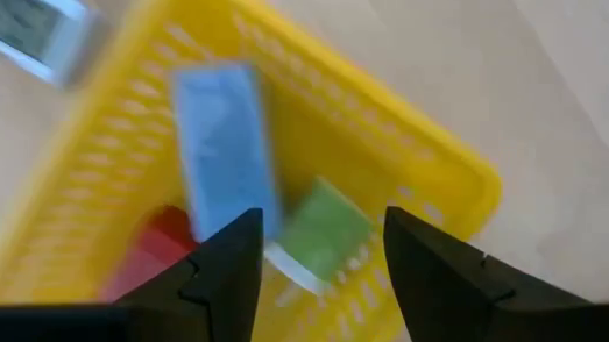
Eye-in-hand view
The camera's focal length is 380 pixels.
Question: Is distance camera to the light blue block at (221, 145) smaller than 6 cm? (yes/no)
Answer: No.

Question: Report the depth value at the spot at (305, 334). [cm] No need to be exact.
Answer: 16 cm from the camera.

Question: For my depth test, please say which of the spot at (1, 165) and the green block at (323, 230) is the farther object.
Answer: The spot at (1, 165), I'd say.

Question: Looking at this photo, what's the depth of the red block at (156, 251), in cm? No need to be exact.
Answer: It's about 13 cm away.

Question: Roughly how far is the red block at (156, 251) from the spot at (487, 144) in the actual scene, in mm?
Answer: They're about 138 mm apart.

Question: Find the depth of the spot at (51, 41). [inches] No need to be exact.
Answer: Its depth is about 6 in.

